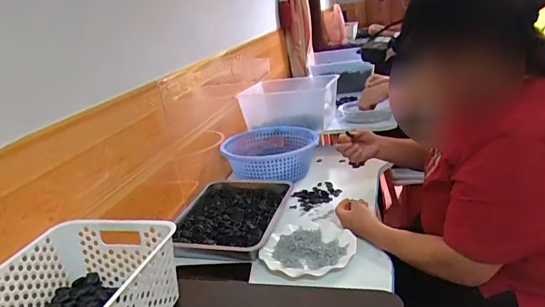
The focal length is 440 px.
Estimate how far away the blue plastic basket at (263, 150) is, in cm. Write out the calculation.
Edge pixels: (219, 149), (313, 155)
Real size ≈ 27.3 cm
Size in pixels = √((313 - 219)² + (155 - 149)²) = 94 px
Distance from the camera = focal length × real size / size in pixels = 440 × 27.3 / 94 = 127.8 cm
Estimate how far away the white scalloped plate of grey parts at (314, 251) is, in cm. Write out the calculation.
Edge pixels: (258, 252), (356, 247)
Real size ≈ 19.5 cm
Size in pixels = √((356 - 258)² + (252 - 247)²) = 98 px
Distance from the camera = focal length × real size / size in pixels = 440 × 19.5 / 98 = 87.6 cm
